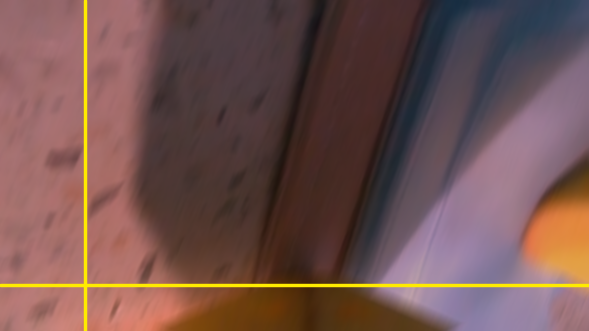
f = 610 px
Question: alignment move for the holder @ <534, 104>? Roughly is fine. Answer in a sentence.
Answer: I'd say 36 millimeters right and 26 millimeters up.

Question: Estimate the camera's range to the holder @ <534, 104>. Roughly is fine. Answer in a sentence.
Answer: I'd estimate 98 millimeters.

